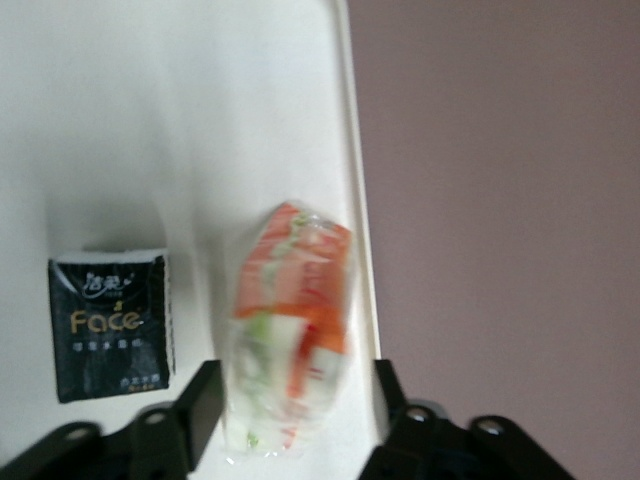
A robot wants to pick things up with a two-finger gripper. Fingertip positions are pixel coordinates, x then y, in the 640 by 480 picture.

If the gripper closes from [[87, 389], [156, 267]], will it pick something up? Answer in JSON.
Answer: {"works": false, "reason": "finger_hits_object"}

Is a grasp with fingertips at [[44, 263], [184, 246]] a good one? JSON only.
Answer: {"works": true}

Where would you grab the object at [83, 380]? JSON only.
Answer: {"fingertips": [[44, 321], [193, 311]]}

